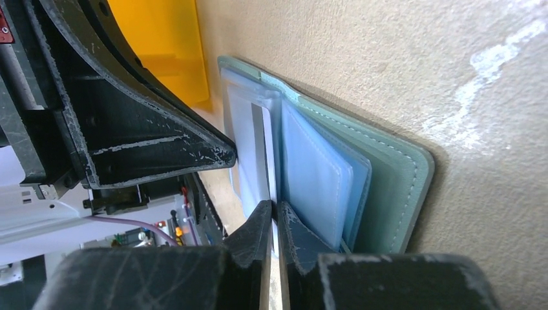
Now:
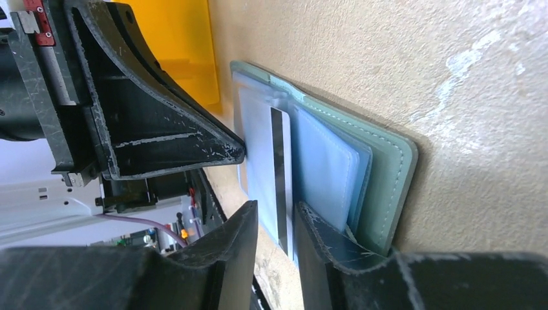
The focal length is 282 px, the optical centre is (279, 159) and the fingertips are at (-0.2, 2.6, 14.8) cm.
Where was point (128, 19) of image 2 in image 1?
[102, 11]
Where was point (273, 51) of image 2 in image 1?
[263, 46]
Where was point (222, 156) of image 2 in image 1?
[212, 160]
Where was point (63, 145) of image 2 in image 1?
[31, 154]
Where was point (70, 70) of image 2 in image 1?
[34, 71]
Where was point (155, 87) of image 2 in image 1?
[134, 87]
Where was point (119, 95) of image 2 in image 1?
[95, 96]
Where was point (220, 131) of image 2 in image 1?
[209, 133]
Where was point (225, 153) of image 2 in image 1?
[215, 156]
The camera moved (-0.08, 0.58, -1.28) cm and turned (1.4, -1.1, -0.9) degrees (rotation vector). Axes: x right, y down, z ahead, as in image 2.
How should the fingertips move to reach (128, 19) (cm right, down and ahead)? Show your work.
In image 1: (102, 11)
Lens distortion: small
Without the rotation = (102, 11) rotated by (-1.4, 1.1, 0.9) degrees = (114, 19)
Disparity in x = 114 − 128 = -14 px
Pixels from centre = 114 − 279 = -165 px
Depth = (focal length × move right − pixels from centre × move ahead) / disparity = (282 × (-0.08) − (-165) × (-1.28)) / (-14) = (-22.56 − 211.2) / (-14) = -233.76 / (-14) = 16.7 cm
Right of the camera ≈ -9.1 cm
Down from the camera ≈ -8.4 cm
From the fingertips = (right, down, depth) − fingertips = (-9.1, -8.4, 16.7) − (-0.2, 2.6, 14.8) = (-8.9, -11.0, 1.9) cm
Between the fingers? no
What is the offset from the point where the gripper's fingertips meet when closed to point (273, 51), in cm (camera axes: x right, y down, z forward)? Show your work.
In image 1: (263, 46)
Lens distortion: small
Without the rotation = (263, 46) rotated by (-1.4, 1.1, 0.9) degrees = (270, 54)
Disparity in x = 270 − 273 = -3 px, too small to triangulate
Depth ≈ 15.9 cm
Right of the camera = (x − centre x) × depth / focal length = (273 − 279) × 15.9 / 282 = -0.3 cm
Down from the camera = (y − centre y) × depth / focal length = (51 − 159) × 15.9 / 282 = -6.1 cm
From the fingertips = (right, down, depth) − fingertips = (-0.3, -6.1, 15.9) − (-0.2, 2.6, 14.8) = (-0.1, -8.7, 1.1) cm
Between the fingers? no
